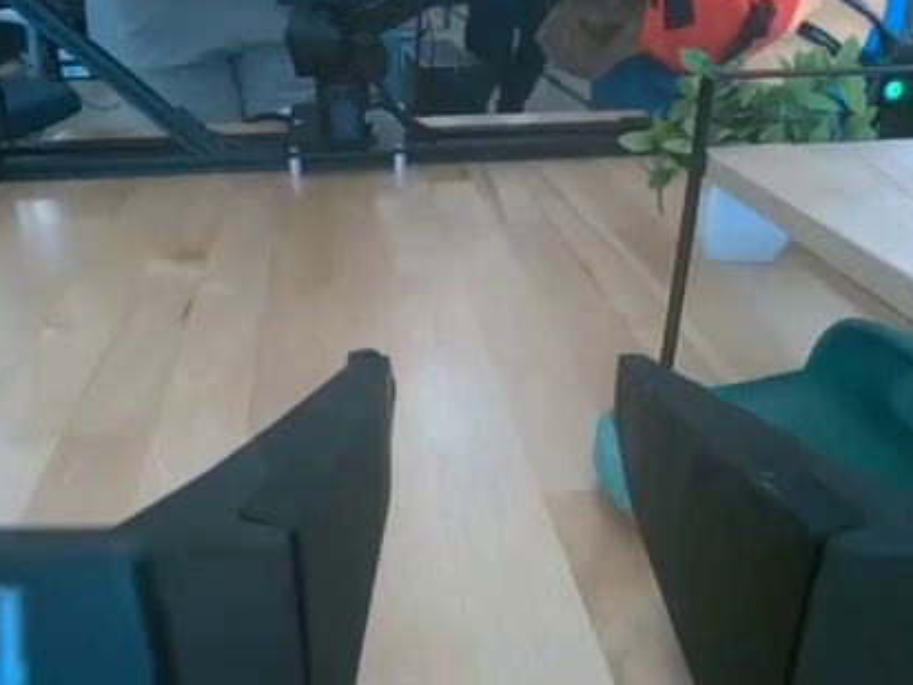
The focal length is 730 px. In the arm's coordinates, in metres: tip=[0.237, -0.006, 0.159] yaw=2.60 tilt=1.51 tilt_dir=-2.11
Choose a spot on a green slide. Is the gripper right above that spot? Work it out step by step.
Green slide: pixel (900, 420)
Where the gripper would land: below the picture
Error right in the picture: about 0.208 m
Error up in the picture: about 0.189 m
Picture right, in the arm's axes = (cos(yaw), sin(yaw)) = (cos(2.60), sin(2.60)) = (-0.857, 0.516)
Picture up, in the arm's axes = (-sin(yaw), cos(yaw)) = (-0.516, -0.857)
Move = error right * picture right + error up * picture up = 0.208 * (-0.857, 0.516) + 0.189 * (-0.516, -0.857) = (-0.276, -0.055) m
Goal = tip + move = (0.237, -0.006) + (-0.276, -0.055) = (-0.039, -0.061) m
Distance to move = sqrt((-0.276)^2 + (-0.055)^2) = 0.281 m
Lined up (within 0.02 m)? 0.281 >= 0.02, so no
